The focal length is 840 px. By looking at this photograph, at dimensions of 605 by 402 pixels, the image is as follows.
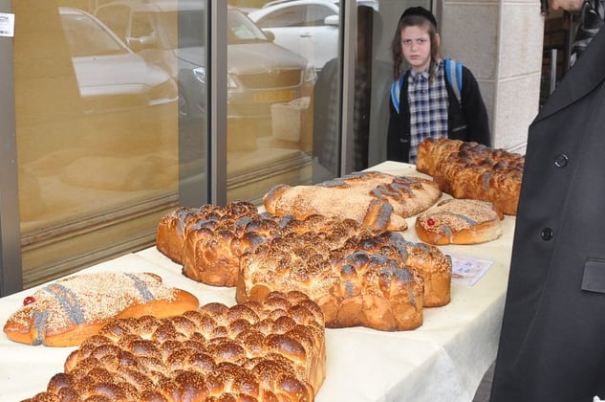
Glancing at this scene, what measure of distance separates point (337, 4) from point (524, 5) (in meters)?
1.85

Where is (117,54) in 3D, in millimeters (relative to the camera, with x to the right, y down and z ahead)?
(-903, -716, 4021)

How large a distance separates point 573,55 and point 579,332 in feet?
2.35

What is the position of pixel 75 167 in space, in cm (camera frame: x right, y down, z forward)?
(-108, -16, 393)

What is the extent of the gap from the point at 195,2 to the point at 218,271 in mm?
2193

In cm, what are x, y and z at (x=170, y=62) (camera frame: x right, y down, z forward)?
(-69, -72, 432)

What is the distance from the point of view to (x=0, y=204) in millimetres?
3370

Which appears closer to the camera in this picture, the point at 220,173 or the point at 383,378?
the point at 383,378

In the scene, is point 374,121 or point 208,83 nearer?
point 208,83

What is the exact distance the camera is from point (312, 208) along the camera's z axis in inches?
131

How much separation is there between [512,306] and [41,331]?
120 centimetres

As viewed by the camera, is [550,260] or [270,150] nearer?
[550,260]

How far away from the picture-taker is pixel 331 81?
573 centimetres

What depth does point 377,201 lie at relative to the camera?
330 centimetres

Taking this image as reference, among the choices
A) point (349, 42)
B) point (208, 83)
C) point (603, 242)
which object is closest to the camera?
point (603, 242)

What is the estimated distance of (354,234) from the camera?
8.95ft

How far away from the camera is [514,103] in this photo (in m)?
6.91

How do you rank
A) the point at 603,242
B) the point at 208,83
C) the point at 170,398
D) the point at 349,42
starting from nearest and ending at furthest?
the point at 170,398
the point at 603,242
the point at 208,83
the point at 349,42

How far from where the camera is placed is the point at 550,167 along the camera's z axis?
207 cm

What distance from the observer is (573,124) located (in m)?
2.03

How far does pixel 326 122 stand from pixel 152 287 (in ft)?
11.6

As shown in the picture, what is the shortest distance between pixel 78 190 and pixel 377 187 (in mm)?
1450

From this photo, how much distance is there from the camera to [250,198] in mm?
5130
